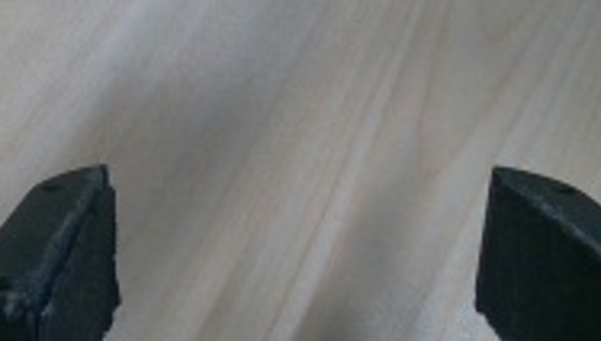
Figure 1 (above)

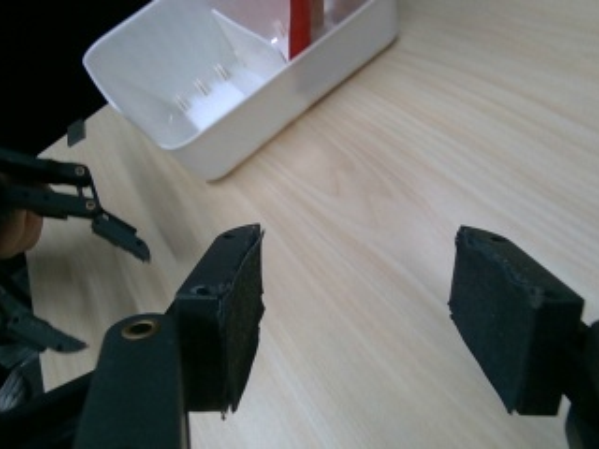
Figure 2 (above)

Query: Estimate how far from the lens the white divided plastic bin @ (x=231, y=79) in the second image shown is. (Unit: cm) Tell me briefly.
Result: 41.0 cm from the camera.
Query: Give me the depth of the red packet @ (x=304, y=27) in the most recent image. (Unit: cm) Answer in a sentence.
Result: The camera is 28.6 cm from the red packet @ (x=304, y=27) in the most recent image.
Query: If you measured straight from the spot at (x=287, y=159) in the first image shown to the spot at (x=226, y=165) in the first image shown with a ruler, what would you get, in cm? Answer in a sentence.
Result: My estimate is 1.3 cm.
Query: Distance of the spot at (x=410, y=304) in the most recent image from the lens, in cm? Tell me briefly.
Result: Somewhere near 21.4 cm.
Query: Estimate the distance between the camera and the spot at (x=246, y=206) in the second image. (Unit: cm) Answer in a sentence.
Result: The depth is 30.6 cm.
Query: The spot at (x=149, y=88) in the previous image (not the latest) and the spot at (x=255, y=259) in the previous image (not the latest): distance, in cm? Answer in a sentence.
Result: The distance is about 4.6 cm.
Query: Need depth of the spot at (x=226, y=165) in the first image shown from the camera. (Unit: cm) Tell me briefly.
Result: Maybe 14.9 cm.
